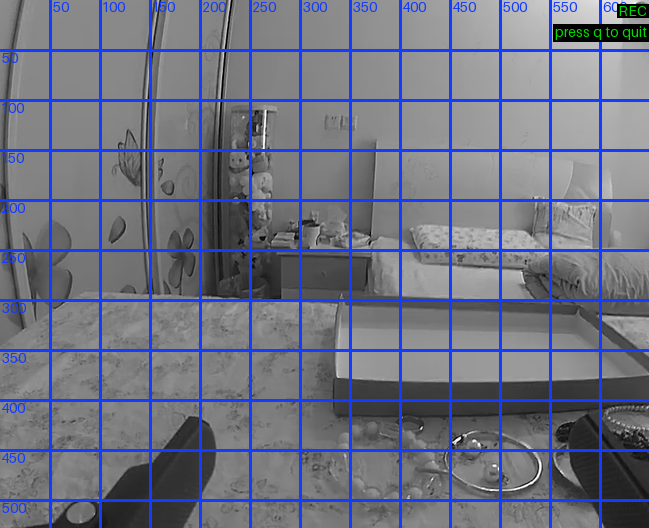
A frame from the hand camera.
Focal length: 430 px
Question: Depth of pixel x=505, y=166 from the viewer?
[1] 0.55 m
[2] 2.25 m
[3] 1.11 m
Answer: 2

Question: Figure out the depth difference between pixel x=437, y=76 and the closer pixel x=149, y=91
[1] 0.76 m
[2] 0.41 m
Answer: 1

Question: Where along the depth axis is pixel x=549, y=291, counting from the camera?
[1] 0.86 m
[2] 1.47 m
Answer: 2

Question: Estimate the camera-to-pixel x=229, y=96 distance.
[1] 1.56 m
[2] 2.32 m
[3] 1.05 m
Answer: 2

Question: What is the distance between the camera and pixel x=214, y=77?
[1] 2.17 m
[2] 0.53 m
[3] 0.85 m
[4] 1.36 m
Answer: 1

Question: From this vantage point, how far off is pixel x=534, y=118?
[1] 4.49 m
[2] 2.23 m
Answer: 2

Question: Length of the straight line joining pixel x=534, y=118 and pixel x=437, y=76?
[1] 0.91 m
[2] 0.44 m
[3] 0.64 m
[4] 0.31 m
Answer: 3

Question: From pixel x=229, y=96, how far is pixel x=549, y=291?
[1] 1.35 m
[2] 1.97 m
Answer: 2

